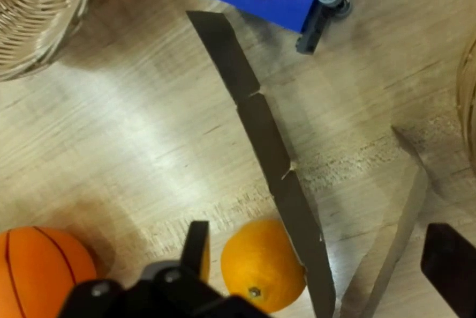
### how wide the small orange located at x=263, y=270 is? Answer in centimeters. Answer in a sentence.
For the small orange located at x=263, y=270, the width is 4.5 cm.

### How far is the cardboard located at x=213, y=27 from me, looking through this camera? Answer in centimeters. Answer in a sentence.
From where the picture was taken, the cardboard located at x=213, y=27 is about 21.1 cm away.

